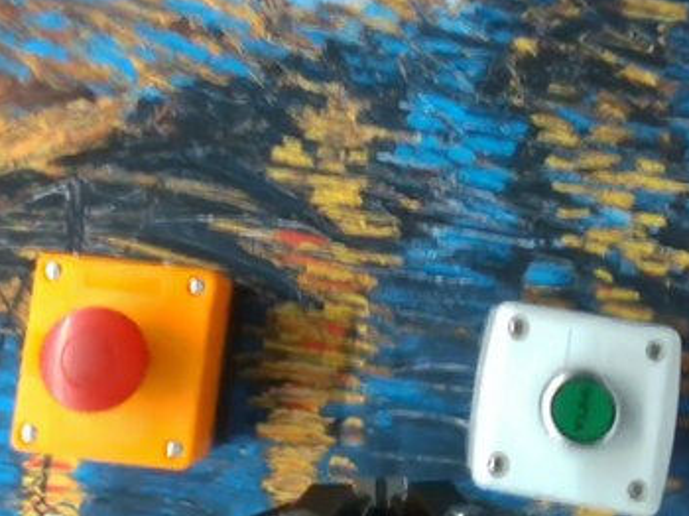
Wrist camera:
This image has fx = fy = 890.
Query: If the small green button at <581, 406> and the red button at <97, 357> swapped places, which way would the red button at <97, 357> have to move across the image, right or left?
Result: right
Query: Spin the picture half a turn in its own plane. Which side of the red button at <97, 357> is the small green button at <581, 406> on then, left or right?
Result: left
